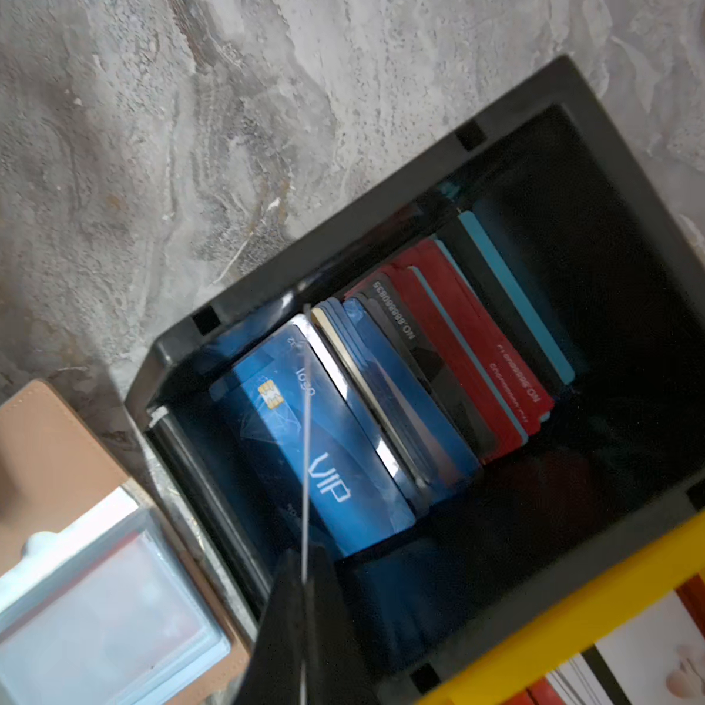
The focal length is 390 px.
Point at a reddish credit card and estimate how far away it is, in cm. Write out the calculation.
Pixel: (436, 321)
Edge pixels: (411, 267), (508, 452)
Apparent size = sqrt((508 - 411)**2 + (452 - 267)**2) = 209 px
Actual size ~ 8.4 cm
Depth = focal length * actual size / apparent size = 390 * 8.4 / 209 = 15.7 cm
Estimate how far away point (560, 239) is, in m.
0.139
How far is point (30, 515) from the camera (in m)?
0.184
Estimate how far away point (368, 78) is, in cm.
19.2
